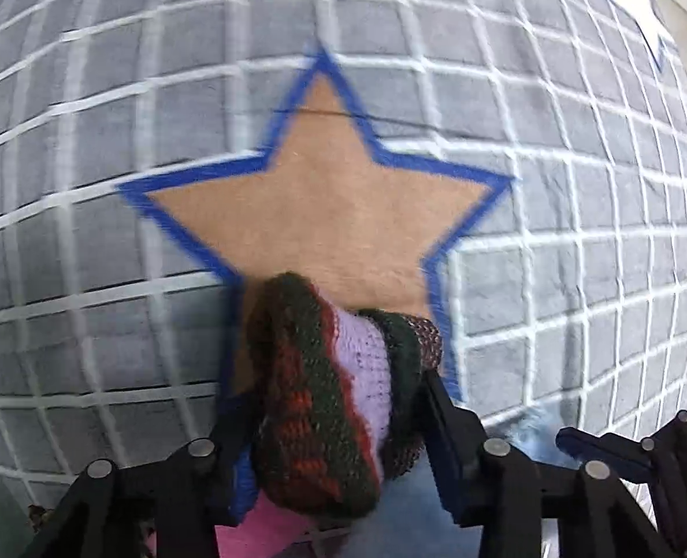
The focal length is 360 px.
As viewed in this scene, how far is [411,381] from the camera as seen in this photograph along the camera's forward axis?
9.9 cm

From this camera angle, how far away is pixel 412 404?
9.8 cm

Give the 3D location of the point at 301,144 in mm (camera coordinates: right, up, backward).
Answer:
(-15, 47, -116)

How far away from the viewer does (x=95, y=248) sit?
0.106 m

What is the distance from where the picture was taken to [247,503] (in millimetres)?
70

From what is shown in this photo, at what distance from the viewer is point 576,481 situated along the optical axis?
0.190ft

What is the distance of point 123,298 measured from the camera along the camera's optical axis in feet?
0.358

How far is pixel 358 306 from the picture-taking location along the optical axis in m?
0.123

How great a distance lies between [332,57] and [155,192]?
0.081 m

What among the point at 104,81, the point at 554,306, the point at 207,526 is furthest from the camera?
the point at 554,306

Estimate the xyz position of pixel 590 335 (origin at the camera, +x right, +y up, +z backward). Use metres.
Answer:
(0.123, -0.027, -0.144)

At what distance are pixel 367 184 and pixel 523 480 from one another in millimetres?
102

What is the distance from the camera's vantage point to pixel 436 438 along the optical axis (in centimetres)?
8.3

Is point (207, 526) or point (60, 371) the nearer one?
point (207, 526)

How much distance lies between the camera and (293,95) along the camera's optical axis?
0.375 ft

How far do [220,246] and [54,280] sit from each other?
7.1cm

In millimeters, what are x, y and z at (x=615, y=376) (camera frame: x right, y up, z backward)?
(154, -54, -151)

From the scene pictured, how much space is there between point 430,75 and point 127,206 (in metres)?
0.125

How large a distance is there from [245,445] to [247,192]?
79mm

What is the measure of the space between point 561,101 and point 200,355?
19.3 cm

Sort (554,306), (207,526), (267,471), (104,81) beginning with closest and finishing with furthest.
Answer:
(207,526) < (267,471) < (104,81) < (554,306)

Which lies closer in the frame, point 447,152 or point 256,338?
point 256,338

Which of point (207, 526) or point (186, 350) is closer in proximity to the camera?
point (207, 526)
